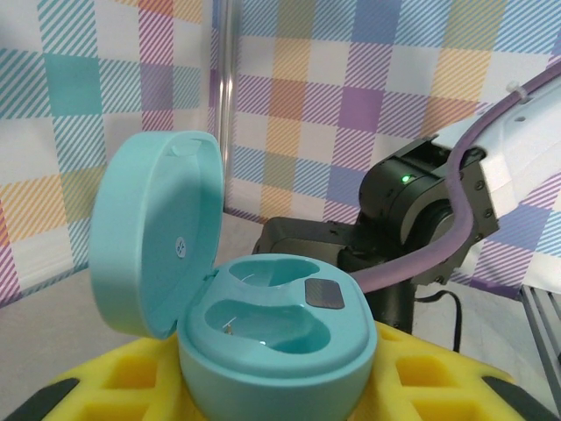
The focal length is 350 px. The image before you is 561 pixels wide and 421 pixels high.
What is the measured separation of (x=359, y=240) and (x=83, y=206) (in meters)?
0.531

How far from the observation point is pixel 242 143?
900mm

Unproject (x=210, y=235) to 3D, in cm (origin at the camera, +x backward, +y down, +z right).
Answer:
(-10.1, 0.7, -1.9)

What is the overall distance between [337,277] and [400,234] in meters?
0.139

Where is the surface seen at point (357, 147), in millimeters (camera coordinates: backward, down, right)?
(-775, -144, 184)

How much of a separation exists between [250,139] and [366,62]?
0.333 meters

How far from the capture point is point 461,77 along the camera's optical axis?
65.0 cm

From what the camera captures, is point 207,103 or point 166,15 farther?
point 207,103

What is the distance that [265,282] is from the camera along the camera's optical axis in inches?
3.77

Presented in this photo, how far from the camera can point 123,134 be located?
63.5 cm

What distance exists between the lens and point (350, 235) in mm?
243

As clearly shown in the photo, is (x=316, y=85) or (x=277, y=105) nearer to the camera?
(x=316, y=85)

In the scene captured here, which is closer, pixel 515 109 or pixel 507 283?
pixel 515 109

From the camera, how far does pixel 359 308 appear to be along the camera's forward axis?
0.242ft

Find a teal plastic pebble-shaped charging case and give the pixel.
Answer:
(276, 342)

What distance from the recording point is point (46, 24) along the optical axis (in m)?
0.473

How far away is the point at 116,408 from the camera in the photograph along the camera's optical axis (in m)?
0.054
